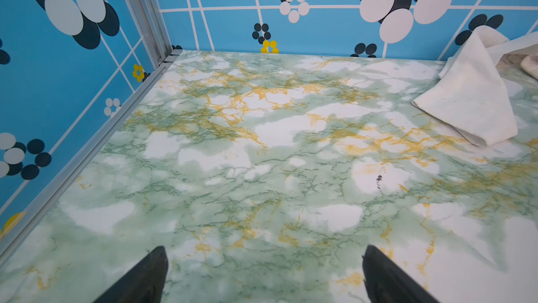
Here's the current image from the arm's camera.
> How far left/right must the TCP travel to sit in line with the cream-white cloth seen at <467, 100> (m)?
From here, 0.278 meters right.
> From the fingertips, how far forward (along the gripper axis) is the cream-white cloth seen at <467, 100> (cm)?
It's 19.9 centimeters.
